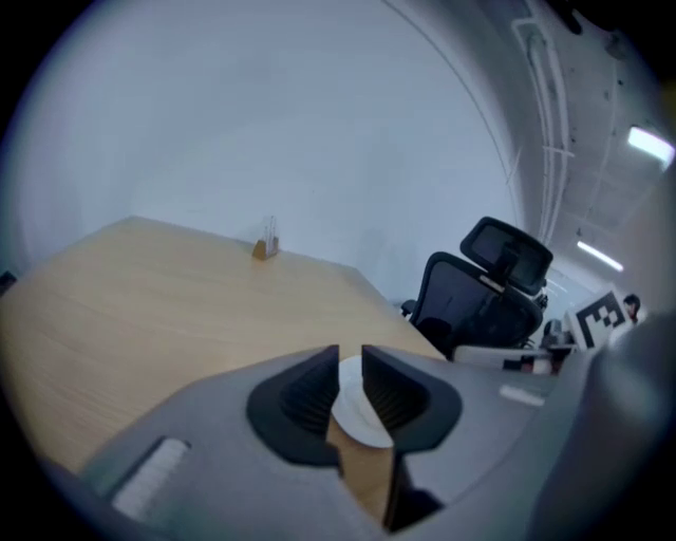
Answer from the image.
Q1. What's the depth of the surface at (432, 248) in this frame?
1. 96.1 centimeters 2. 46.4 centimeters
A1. 1. 96.1 centimeters

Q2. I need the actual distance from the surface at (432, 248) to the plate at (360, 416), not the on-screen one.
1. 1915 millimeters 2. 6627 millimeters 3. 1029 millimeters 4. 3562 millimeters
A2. 3. 1029 millimeters

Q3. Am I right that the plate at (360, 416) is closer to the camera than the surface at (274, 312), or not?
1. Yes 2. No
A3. 1. Yes

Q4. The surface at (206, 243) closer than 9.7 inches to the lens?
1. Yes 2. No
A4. 2. No

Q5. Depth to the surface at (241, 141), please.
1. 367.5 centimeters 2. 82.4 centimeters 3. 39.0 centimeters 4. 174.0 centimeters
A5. 3. 39.0 centimeters

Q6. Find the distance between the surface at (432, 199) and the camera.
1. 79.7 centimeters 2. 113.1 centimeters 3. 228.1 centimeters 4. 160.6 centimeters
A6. 1. 79.7 centimeters

